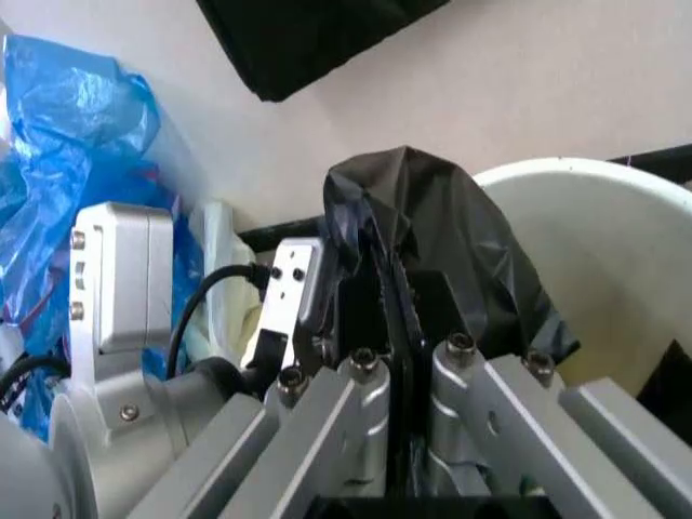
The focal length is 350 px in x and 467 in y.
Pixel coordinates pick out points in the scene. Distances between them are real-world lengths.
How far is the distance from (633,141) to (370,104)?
350 mm

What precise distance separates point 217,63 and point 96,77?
0.186 meters

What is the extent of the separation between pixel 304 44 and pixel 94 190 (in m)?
0.367

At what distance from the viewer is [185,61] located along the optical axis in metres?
0.501

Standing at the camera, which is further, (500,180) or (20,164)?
(20,164)

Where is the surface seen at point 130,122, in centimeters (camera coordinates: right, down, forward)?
(-32.4, -16.0, 53.6)

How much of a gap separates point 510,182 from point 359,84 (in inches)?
10.12

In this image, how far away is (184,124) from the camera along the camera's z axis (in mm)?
587

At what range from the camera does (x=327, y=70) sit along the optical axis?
1.242ft

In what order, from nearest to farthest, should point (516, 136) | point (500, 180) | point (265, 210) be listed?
point (500, 180) → point (516, 136) → point (265, 210)

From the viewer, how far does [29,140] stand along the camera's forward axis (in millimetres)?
486

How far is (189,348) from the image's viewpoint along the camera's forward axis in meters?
0.622

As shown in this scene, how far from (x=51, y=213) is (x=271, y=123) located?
0.325m

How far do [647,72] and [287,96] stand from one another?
0.413m

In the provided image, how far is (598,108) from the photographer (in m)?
0.436

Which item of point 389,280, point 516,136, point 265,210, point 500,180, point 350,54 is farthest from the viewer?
point 265,210

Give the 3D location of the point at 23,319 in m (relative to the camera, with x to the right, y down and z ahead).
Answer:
(-0.443, 0.061, 0.485)

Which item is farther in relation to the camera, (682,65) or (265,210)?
(265,210)

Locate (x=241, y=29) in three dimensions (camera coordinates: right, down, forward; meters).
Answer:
(-0.096, -0.168, 0.338)

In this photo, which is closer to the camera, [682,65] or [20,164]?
[682,65]

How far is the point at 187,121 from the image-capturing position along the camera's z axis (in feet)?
1.903

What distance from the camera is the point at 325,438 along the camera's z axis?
0.068 metres

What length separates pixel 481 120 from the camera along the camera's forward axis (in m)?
0.478
